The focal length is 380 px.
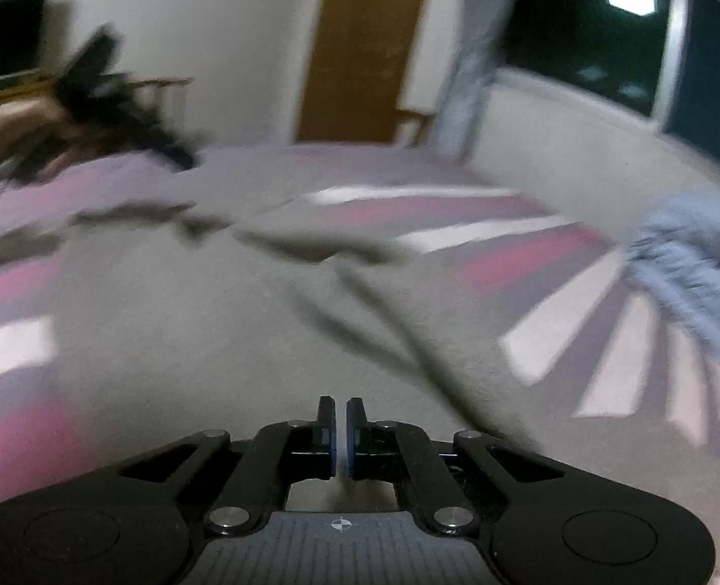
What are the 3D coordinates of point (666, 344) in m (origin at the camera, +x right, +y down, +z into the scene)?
(0.452, 0.066, 0.422)

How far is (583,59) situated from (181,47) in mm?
2041

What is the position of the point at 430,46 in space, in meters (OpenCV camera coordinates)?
(0.365, -1.250, 1.618)

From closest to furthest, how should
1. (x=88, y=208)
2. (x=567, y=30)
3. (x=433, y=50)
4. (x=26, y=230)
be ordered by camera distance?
(x=26, y=230), (x=88, y=208), (x=567, y=30), (x=433, y=50)

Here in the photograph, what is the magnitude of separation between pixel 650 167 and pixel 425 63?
117.7cm

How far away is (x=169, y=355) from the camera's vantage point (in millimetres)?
216

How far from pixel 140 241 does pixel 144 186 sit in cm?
25.8

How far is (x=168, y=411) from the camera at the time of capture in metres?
0.182

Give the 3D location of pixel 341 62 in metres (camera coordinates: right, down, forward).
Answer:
(-0.094, -1.373, 1.964)

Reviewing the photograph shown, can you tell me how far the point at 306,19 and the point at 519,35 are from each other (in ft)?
4.535

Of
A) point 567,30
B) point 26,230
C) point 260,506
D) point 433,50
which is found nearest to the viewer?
point 260,506

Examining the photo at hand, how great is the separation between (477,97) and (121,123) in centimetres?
161.2

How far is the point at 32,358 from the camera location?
0.182 metres

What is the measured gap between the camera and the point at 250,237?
392 mm

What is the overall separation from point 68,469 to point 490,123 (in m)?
1.844

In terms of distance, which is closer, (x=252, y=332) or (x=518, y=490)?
(x=518, y=490)

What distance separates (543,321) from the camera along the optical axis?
0.385 meters

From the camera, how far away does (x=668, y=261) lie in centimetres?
53.8

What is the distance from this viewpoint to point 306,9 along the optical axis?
6.510 feet

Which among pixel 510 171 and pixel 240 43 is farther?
pixel 240 43

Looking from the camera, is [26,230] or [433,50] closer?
[26,230]

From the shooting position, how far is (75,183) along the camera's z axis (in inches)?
18.73

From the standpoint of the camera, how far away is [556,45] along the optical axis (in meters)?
1.301
